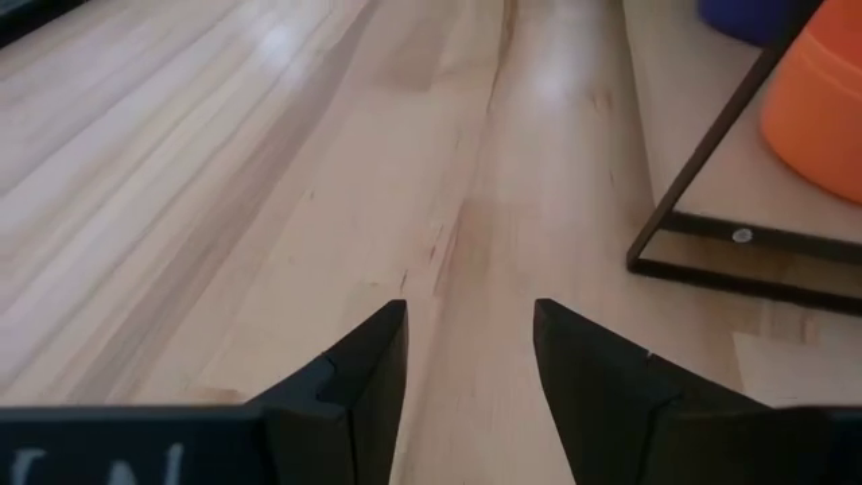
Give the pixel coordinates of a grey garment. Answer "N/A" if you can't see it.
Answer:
N/A
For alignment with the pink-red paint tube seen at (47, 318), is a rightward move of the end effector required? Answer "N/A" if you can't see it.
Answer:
N/A
